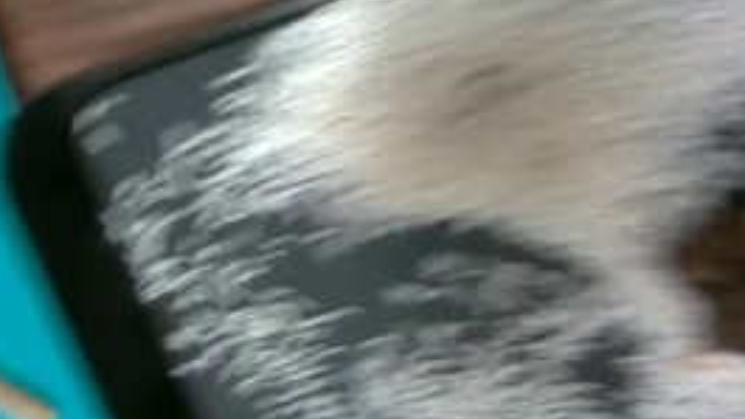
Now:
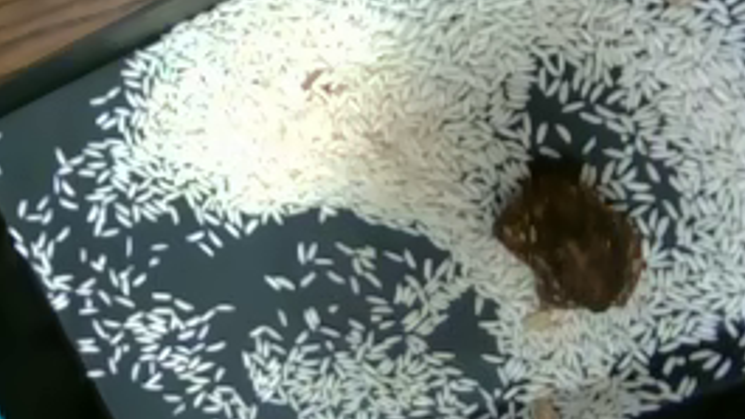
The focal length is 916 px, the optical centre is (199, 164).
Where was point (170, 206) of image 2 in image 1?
[290, 201]
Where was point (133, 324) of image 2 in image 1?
[236, 320]
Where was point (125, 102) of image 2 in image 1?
[257, 83]
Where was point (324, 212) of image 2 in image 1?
[465, 223]
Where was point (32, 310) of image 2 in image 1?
[119, 297]
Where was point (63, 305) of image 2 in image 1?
[153, 296]
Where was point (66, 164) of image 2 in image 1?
[181, 144]
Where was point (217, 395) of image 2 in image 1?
[314, 404]
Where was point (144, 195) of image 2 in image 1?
[263, 186]
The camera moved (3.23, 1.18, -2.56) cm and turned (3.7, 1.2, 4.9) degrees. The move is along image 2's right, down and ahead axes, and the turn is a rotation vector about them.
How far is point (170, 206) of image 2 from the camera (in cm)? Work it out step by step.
In image 1: (290, 201)
Lens distortion: small
Corrected for the turn = (290, 201) rotated by (-3.7, -1.2, -4.9) degrees = (276, 253)
Disparity in x = 276 - 170 = 106 px
Pixels from centre = 276 - 199 = 77 px
Depth = (focal length * move right - pixels from centre * move ahead) / disparity = (916 * 3.23 - 77 * (-2.56)) / 106 = (2958.68 - (-197.12)) / 106 = 3155.8 / 106 = 29.8 cm
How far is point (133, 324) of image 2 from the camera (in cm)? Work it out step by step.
In image 1: (236, 320)
Lens distortion: small
Corrected for the turn = (236, 320) rotated by (-3.7, -1.2, -4.9) degrees = (233, 378)
Disparity in x = 233 - 133 = 100 px
Pixels from centre = 233 - 199 = 34 px
Depth = (focal length * move right - pixels from centre * move ahead) / disparity = (916 * 3.23 - 34 * (-2.56)) / 100 = (2958.68 - (-87.04)) / 100 = 3045.72 / 100 = 30.5 cm
